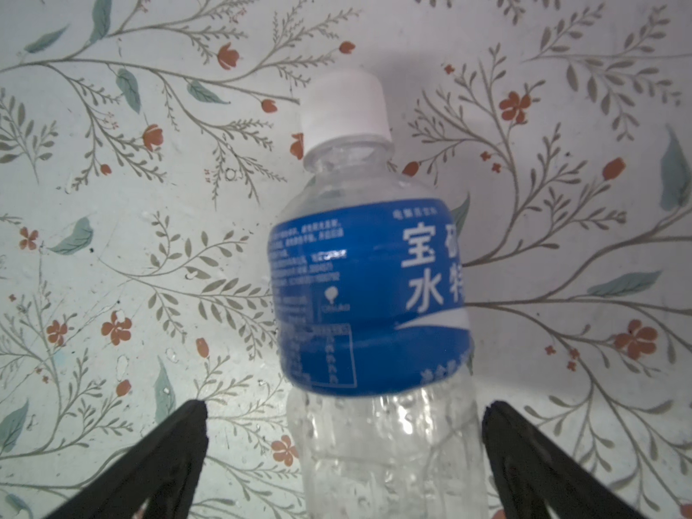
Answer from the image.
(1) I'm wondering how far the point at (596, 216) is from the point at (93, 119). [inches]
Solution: approx. 9.8 in
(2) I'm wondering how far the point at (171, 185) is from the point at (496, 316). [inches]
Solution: approx. 6.7 in
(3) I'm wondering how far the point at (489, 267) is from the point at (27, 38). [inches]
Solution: approx. 10.5 in
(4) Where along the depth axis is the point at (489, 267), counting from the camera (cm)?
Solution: approx. 13.1 cm
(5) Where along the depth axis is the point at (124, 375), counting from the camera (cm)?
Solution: approx. 15.4 cm
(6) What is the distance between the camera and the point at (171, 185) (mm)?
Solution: approx. 148 mm
